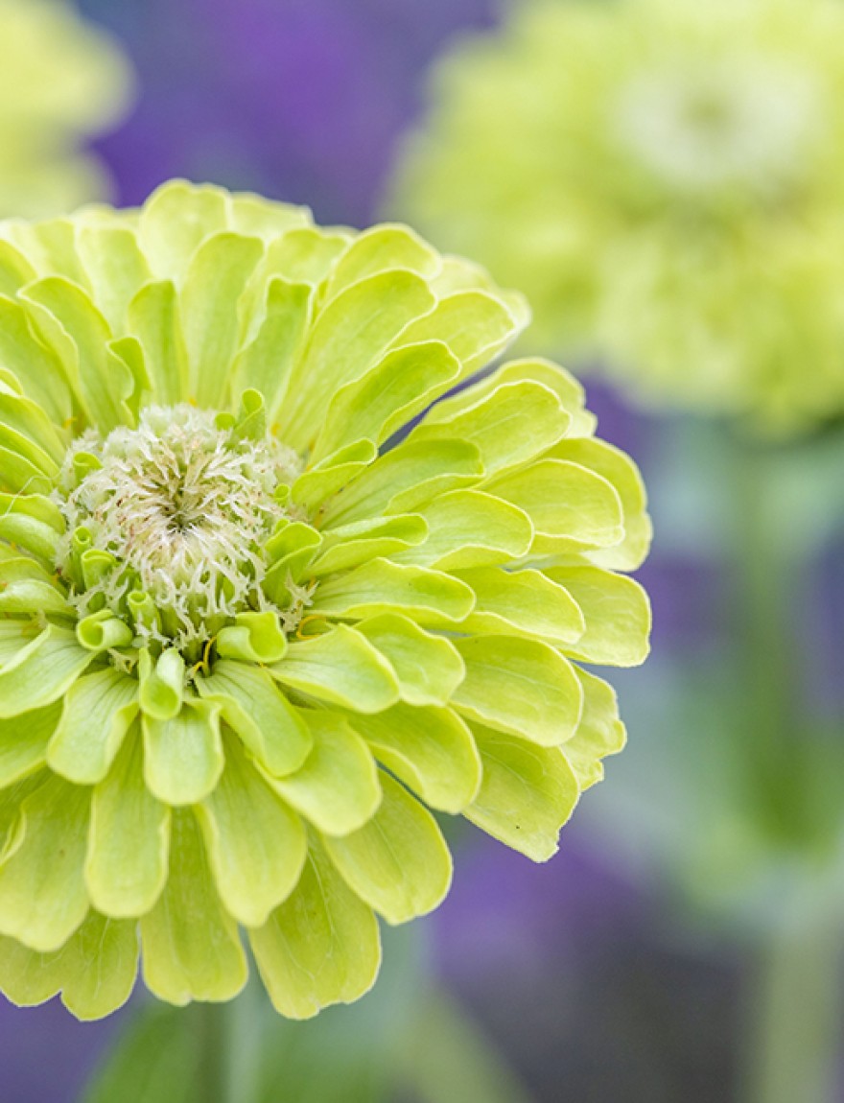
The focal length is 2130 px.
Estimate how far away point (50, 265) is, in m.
0.180
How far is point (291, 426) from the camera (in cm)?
18.1
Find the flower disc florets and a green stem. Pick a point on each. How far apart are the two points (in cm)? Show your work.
Flower disc florets: at (174, 522), depth ~ 17.4 cm
Green stem: at (764, 651), depth ~ 26.4 cm
Gap in the image plane ~ 6.4 cm
Depth gap = 26.4 - 17.4 = 9.0 cm
Distance = sqrt(gap in the image plane**2 + depth gap**2) = sqrt(6.4**2 + 9.0**2) = 11.0 cm
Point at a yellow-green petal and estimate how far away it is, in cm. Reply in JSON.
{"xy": [191, 927], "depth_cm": 15.6}
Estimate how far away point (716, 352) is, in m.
0.237
